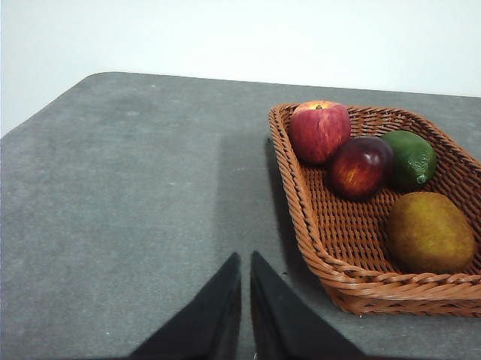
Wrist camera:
Question: To grasp the dark red fruit at 358,166, what opening width is needed, in centimetres?
Answer: 6.9 centimetres

Question: The basket and the dark red fruit at 358,166: which one is nearer to the camera?
Answer: the basket

Question: i need the depth for the small green fruit at 409,158
Use centimetres.
Answer: 34.3 centimetres

Question: the golden fruit or the red apple nearer to camera
Answer: the golden fruit

